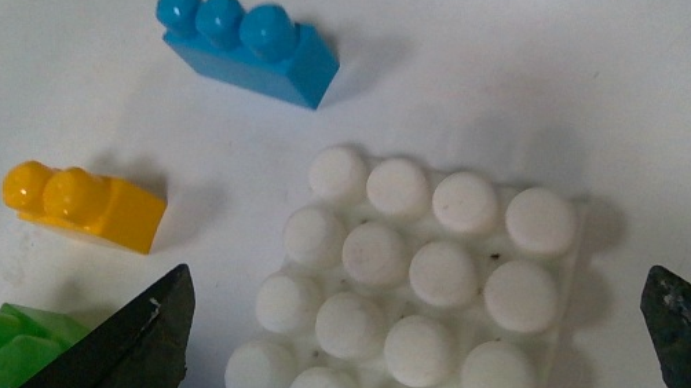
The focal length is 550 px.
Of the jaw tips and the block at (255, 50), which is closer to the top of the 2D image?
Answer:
The block at (255, 50) is nearer the top of the 2D image than the jaw tips.
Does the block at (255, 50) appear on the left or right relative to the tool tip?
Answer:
Left, I think.
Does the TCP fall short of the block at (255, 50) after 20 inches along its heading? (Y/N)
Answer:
N
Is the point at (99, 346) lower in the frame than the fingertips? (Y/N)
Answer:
Y.
